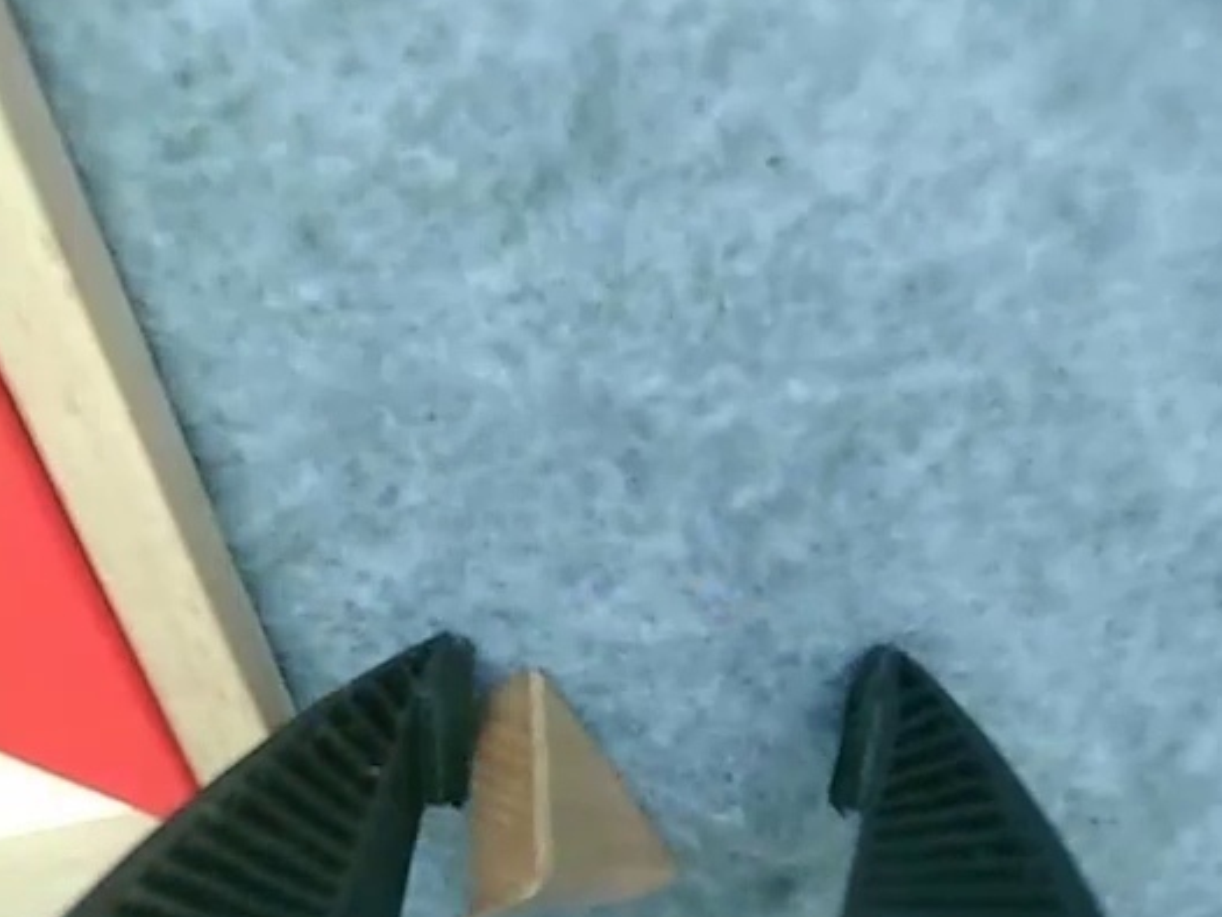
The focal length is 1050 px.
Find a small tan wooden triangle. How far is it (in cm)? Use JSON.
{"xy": [545, 804], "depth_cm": 10.4}
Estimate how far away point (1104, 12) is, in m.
0.087
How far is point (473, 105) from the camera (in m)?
0.090
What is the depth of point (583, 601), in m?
0.111
